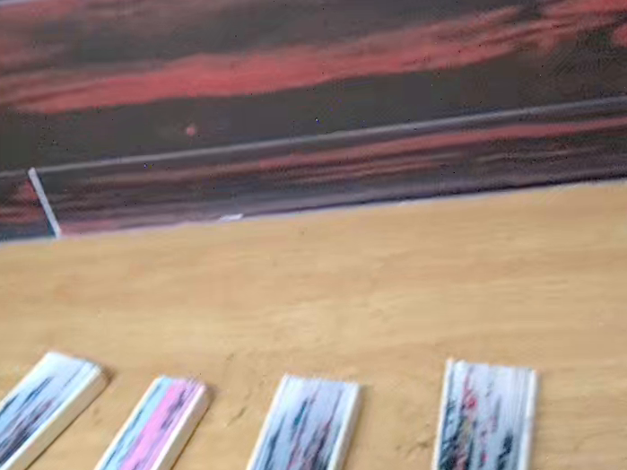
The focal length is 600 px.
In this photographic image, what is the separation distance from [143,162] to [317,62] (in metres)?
0.15

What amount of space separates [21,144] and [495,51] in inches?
13.96

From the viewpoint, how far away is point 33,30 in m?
0.43

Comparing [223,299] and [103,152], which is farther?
[103,152]

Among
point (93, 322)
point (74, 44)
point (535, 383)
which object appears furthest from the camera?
point (74, 44)

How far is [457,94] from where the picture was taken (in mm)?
447

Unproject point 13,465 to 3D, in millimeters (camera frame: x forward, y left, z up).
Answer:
(268, 142, -102)

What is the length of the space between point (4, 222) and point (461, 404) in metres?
0.41

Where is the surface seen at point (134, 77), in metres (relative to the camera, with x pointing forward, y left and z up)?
(0.445, 0.129, 0.102)

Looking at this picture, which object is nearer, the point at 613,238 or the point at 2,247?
the point at 613,238

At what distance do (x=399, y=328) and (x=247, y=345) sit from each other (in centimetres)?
8.4

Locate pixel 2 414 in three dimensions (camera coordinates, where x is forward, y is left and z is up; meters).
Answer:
(0.295, 0.161, -0.087)

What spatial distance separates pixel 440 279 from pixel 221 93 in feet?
0.67

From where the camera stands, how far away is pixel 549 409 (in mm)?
268

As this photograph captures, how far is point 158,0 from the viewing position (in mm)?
421

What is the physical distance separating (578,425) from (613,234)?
15.9 centimetres

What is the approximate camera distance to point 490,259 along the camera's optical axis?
1.223 feet

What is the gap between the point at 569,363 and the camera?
0.958 ft

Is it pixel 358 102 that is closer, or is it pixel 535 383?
pixel 535 383

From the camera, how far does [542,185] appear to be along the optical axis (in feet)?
1.56

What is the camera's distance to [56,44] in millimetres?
436

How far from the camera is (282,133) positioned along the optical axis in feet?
1.52

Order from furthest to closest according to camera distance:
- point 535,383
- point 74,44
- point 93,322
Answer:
point 74,44 > point 93,322 > point 535,383
